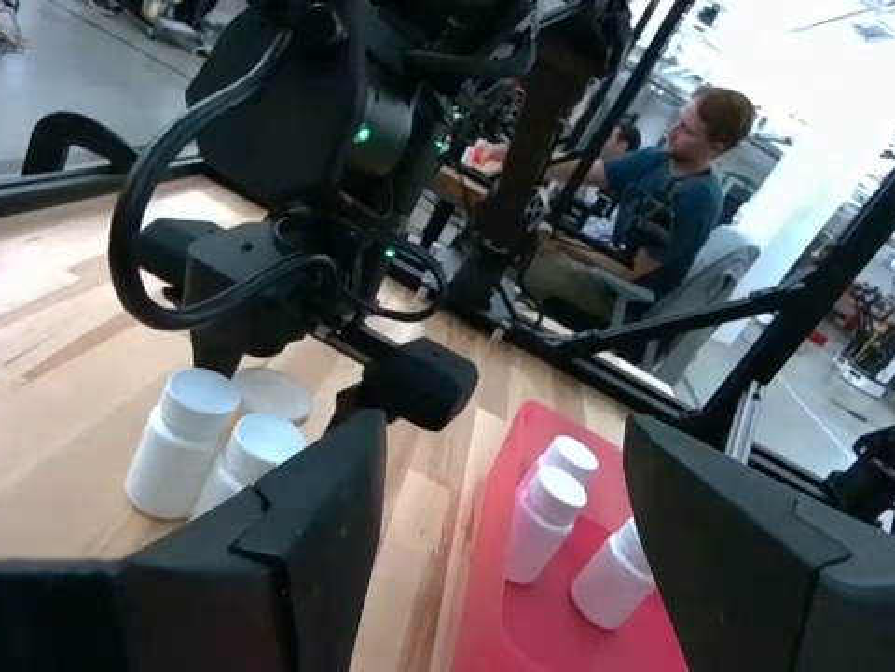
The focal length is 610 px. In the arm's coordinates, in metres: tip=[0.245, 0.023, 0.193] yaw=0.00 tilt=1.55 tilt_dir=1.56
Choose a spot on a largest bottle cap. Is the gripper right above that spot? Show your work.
Largest bottle cap: pixel (200, 398)
Going straight down, the gripper lands: below the picture
Offset right in the picture ≈ -0.087 m
Offset up in the picture ≈ 0.164 m
Picture right, in the arm's axes = (cos(yaw), sin(yaw)) = (cos(0.00), sin(0.00)) = (1.000, 0.000)
Picture up, in the arm's axes = (-sin(yaw), cos(yaw)) = (0.000, 1.000)
Move = offset right × picture right + offset up × picture up = -0.087 × (1.000, 0.000) + 0.164 × (0.000, 1.000) = (-0.087, 0.164) m
Target = tip + move = (0.245, 0.023) + (-0.087, 0.164) = (0.158, 0.187) m
Distance to move = √((-0.087)² + 0.164²) = 0.186 m
Lined up (within 0.02 m)? 0.186 ≥ 0.02, so no
